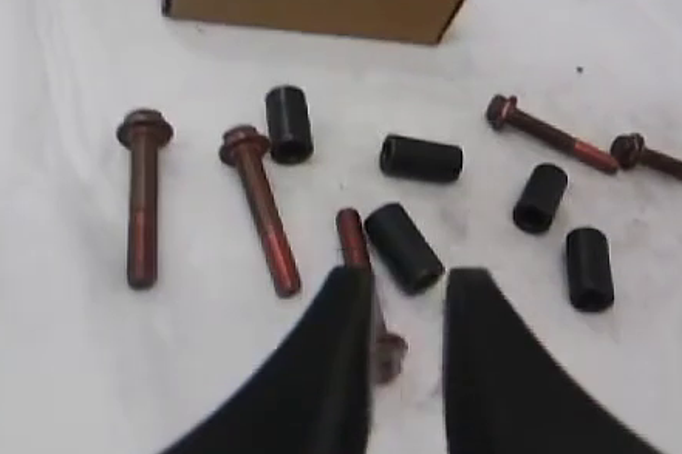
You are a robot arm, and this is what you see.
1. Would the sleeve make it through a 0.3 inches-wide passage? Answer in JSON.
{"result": false}
